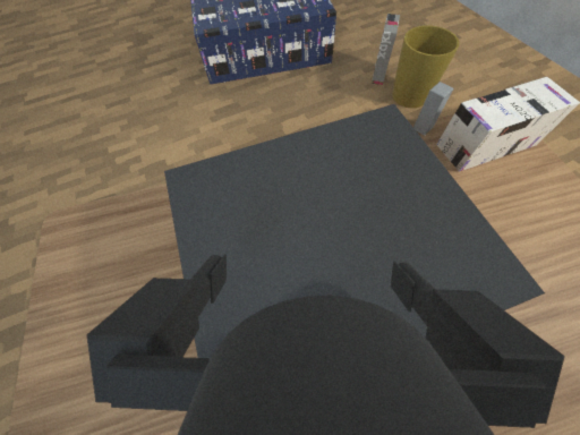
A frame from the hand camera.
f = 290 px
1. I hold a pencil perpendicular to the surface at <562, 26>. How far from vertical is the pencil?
90°.
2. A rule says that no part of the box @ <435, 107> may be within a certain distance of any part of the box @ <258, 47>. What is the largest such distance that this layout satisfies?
6.5 inches.
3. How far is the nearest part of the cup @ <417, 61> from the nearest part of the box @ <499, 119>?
2.4 inches.
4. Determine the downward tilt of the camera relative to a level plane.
61°.
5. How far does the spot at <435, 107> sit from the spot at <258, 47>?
9.5 inches.
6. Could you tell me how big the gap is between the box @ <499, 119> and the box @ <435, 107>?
0.7 inches.
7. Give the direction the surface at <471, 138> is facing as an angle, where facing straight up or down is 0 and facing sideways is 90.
90°.
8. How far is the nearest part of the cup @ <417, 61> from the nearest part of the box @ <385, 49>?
0.5 inches.
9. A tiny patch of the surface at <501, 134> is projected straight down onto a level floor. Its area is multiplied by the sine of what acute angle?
1°.
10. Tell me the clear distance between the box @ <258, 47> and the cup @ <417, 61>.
3.9 inches.
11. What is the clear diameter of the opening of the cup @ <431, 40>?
2.2 inches.
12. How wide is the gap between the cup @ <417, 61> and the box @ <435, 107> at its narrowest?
0.8 inches.
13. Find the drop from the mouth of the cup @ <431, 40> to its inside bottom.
2.9 inches.
